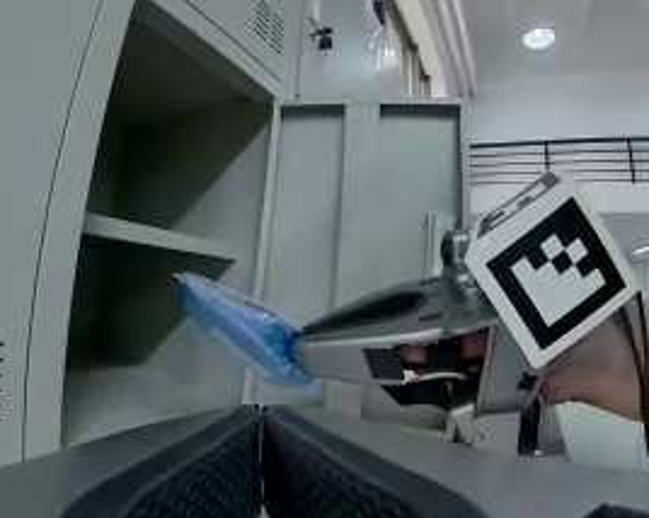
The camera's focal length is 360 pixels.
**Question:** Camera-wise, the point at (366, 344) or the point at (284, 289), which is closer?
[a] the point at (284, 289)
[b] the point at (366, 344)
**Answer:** [b] the point at (366, 344)

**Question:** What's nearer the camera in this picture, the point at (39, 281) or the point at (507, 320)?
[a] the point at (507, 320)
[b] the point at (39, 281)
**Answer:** [a] the point at (507, 320)

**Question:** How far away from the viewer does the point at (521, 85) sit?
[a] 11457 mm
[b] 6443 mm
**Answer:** [b] 6443 mm

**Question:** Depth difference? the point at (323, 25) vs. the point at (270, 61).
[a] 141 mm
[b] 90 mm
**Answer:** [a] 141 mm

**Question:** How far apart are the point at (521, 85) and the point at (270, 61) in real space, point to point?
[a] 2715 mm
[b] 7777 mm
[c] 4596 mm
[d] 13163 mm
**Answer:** [b] 7777 mm

